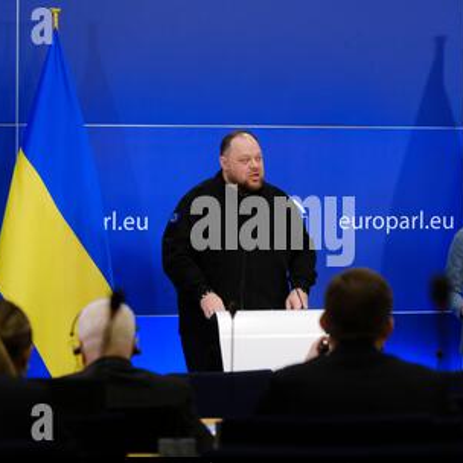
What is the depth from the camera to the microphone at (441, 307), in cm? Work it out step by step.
Edge pixels: (442, 272), (437, 360)
Real span across the view ≈ 25.2 cm
Apparent span = √((442 - 437)² + (360 - 272)²) = 88 px
Focal length ≈ 2200 px
Depth = focal length · real span / apparent span = 2200 · 25.2 / 88 = 630.0 cm
